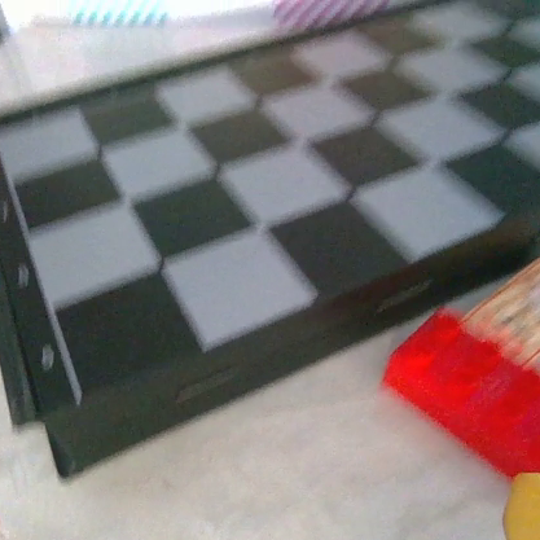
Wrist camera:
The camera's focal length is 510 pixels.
- Where, right or left, would the red block at (492, 402) be in a top-bottom flipped copy of the picture?
= right
- Is a leftward sweep from the image centre the one that risks meeting the red block at (492, 402)?
= no
